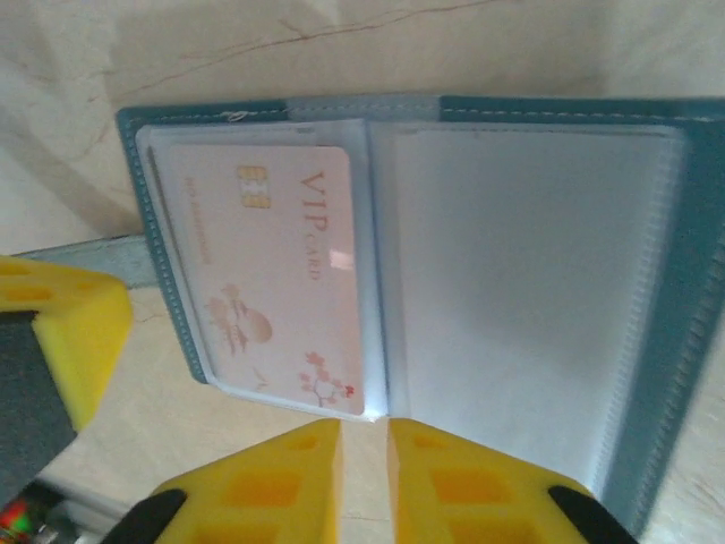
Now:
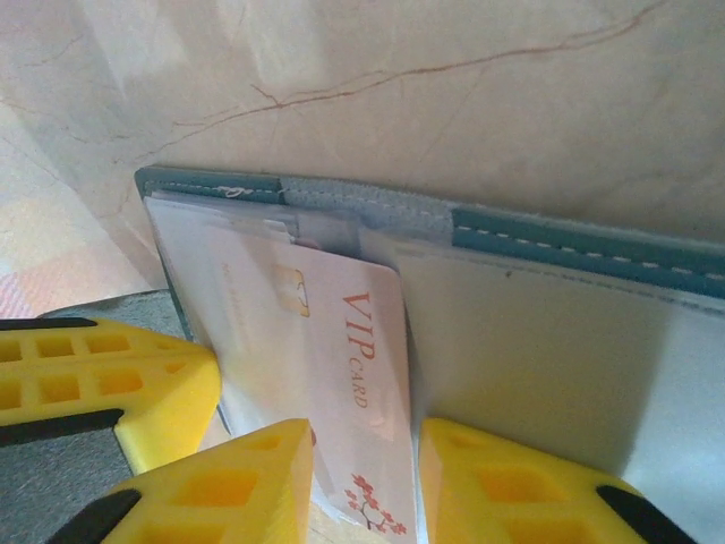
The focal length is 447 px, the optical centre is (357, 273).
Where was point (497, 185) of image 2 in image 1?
[486, 93]
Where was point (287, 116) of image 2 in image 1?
[311, 46]
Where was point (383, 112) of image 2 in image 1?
[400, 41]
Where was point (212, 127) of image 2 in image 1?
[227, 59]
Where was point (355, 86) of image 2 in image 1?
[378, 21]
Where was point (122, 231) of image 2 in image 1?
[85, 177]
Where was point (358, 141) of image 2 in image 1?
[376, 65]
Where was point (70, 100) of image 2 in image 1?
[38, 34]
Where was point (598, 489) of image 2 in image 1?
on the gripper
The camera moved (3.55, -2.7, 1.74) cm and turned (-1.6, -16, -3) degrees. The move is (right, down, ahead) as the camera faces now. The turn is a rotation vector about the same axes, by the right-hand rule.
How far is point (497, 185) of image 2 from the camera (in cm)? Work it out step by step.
In image 1: (486, 93)
Lens distortion: small
Without the rotation = (486, 93) rotated by (1.6, 16, 3) degrees = (652, 64)
Parallax in x = 652 - 497 = 155 px
Pixels from centre = 652 - 357 = 295 px
Depth = (focal length * move right - pixels from centre * move ahead) / parallax = (447 * 3.55 - 295 * 1.74) / 155 = (1586.85 - 513.3) / 155 = 1073.55 / 155 = 6.9 cm
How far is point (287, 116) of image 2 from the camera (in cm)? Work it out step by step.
In image 1: (311, 46)
Lens distortion: small
Without the rotation = (311, 46) rotated by (1.6, 16, 3) degrees = (450, 28)
Parallax in x = 450 - 287 = 163 px
Pixels from centre = 450 - 357 = 93 px
Depth = (focal length * move right - pixels from centre * move ahead) / parallax = (447 * 3.55 - 93 * 1.74) / 163 = (1586.85 - 161.82) / 163 = 1425.03 / 163 = 8.7 cm
